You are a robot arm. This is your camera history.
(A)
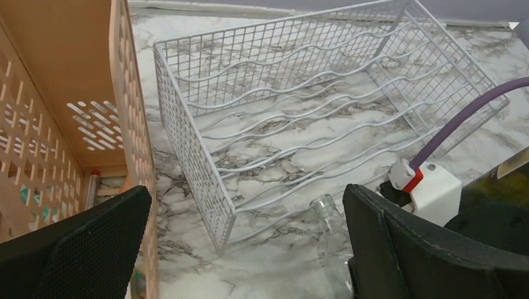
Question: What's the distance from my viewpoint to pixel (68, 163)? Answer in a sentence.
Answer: From where the picture was taken, pixel (68, 163) is about 350 mm away.

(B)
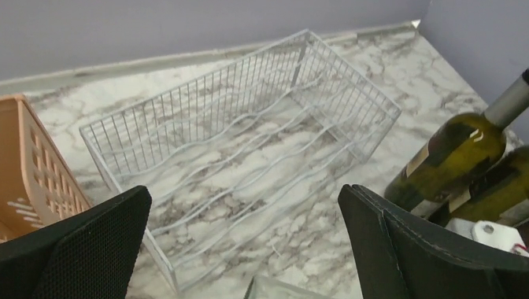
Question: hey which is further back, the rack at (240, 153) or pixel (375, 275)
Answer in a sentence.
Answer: Of the rack at (240, 153) and pixel (375, 275), the one sitting further away is the rack at (240, 153).

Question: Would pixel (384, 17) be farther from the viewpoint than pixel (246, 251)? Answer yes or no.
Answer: Yes

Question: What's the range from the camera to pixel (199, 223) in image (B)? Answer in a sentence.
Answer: Along the camera's viewing axis, pixel (199, 223) in image (B) is 495 mm out.

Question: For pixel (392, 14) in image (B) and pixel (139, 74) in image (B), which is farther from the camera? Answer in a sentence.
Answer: Seen from the camera, of pixel (392, 14) in image (B) and pixel (139, 74) in image (B) the further one is pixel (392, 14) in image (B).

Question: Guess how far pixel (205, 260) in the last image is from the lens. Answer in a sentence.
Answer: As far as I can tell, pixel (205, 260) in the last image is 465 mm from the camera.

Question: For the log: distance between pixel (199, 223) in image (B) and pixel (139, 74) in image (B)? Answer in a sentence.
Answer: The distance from pixel (199, 223) in image (B) to pixel (139, 74) in image (B) is 322 mm.

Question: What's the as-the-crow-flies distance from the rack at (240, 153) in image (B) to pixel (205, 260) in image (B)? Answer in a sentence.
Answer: The segment joining the rack at (240, 153) in image (B) and pixel (205, 260) in image (B) has a length of 186 mm.

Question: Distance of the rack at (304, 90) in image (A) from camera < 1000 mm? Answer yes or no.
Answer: Yes

